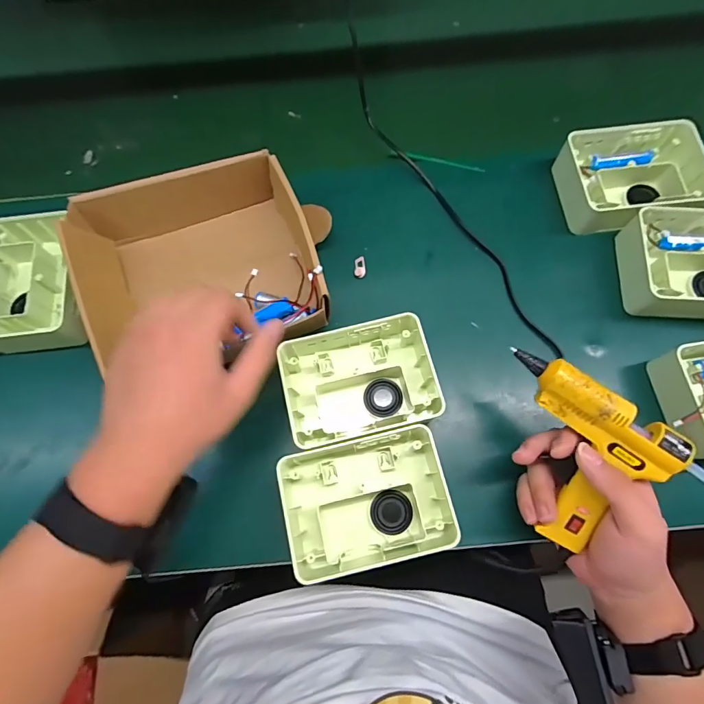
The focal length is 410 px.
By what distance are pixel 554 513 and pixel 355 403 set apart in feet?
0.710

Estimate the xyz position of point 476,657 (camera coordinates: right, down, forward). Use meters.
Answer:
(0.120, 0.296, 0.401)

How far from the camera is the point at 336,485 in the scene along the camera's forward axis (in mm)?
402

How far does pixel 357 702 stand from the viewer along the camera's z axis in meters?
0.321

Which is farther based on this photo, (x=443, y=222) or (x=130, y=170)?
(x=130, y=170)

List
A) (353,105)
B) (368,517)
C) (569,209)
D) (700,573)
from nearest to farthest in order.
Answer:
1. (368,517)
2. (569,209)
3. (353,105)
4. (700,573)

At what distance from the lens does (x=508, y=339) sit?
0.441 m

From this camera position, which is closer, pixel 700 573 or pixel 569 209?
pixel 569 209

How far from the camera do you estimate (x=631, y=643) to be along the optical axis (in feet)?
1.025

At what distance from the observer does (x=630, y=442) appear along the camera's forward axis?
1.022 feet

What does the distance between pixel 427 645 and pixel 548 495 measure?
7.70 inches

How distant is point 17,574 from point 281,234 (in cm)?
37.0

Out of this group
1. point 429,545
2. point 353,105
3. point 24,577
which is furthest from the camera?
point 353,105

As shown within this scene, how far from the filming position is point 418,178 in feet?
1.613

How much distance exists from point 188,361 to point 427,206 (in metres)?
0.332

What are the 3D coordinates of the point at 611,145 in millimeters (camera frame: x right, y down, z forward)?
(301, -240, 481)

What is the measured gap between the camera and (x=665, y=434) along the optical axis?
30.6 cm

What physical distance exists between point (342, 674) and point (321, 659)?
0.114 feet

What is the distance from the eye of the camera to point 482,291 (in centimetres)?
45.7

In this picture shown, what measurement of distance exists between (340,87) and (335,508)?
1.796 ft

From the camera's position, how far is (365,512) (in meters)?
0.391

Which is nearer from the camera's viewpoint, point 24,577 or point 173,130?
point 24,577

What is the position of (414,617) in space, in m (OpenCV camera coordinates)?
(0.064, 0.273, 0.426)
